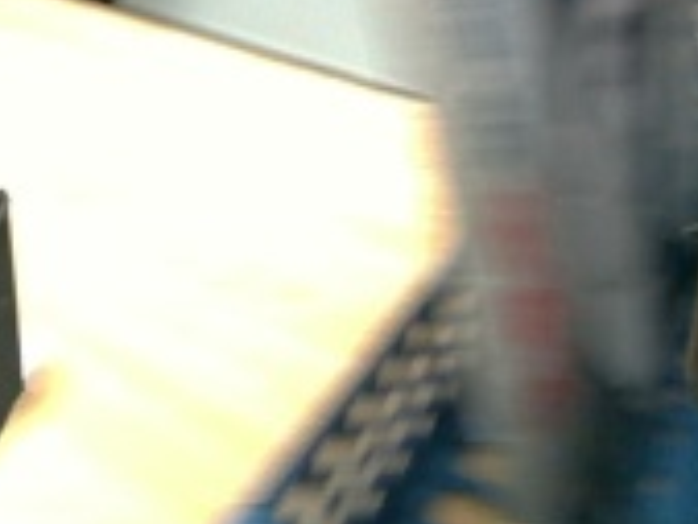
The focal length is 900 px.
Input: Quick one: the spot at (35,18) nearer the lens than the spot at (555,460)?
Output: nope
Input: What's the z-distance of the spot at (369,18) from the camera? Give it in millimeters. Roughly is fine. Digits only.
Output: 1616
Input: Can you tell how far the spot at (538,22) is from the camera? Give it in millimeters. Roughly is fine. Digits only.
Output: 186
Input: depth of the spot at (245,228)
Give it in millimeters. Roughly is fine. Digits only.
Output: 396
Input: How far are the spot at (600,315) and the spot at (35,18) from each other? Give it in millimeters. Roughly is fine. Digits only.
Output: 461
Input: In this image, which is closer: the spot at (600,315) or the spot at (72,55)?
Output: spot at (600,315)
